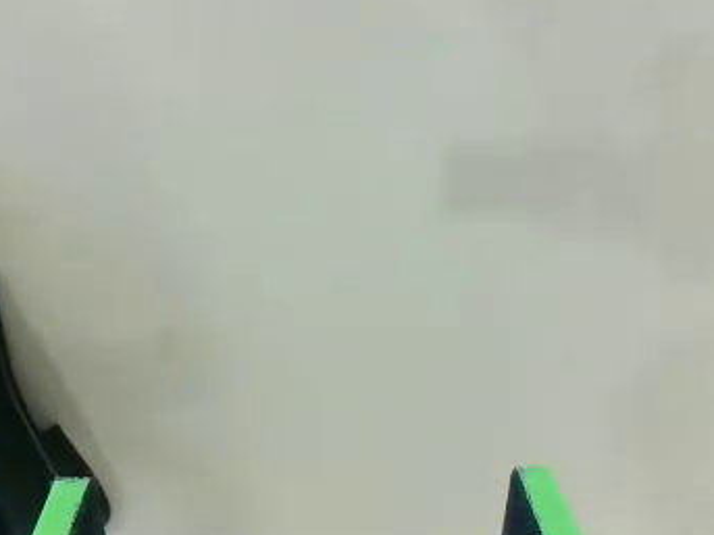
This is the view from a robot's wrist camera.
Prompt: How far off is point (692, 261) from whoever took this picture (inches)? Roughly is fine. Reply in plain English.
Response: Approximately 12 inches.

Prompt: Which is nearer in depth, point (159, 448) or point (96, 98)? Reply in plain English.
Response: Point (96, 98), it seems.

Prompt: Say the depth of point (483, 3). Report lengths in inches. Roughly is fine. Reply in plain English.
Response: The depth is 12 inches.

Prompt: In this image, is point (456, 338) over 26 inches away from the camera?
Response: No.

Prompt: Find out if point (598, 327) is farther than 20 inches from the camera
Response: No.

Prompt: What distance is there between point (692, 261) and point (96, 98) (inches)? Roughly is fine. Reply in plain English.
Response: I get 11 inches.

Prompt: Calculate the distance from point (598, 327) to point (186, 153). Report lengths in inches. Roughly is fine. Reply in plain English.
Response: Straight line: 8 inches.

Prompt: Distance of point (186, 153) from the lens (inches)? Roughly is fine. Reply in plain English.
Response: Estimated at 14 inches.

